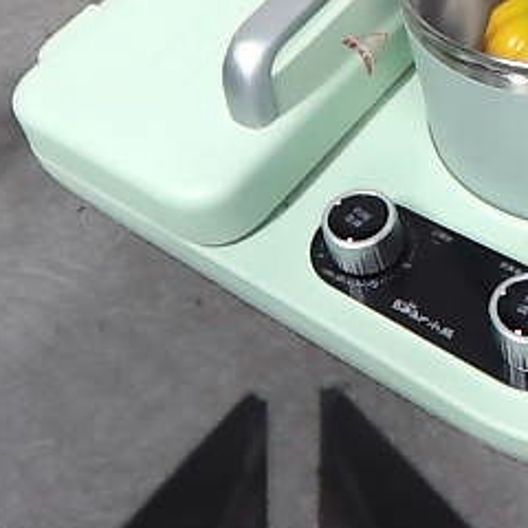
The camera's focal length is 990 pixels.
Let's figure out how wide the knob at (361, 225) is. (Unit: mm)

32 mm

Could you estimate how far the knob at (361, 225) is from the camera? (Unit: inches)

16.4 in

